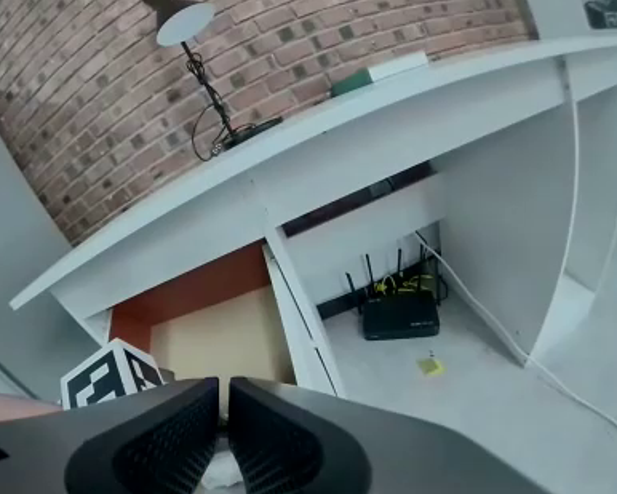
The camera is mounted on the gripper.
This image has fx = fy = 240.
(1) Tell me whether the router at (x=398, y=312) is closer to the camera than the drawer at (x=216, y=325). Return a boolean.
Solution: False
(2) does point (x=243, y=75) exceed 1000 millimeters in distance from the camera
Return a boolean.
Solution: False
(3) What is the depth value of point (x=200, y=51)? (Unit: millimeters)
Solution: It's roughly 534 millimeters from the lens.
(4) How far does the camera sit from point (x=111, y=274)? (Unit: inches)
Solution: It's roughly 8.6 inches from the lens.
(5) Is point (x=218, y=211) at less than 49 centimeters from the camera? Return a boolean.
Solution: True
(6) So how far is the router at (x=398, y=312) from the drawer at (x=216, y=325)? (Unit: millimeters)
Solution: 662 millimeters or so.
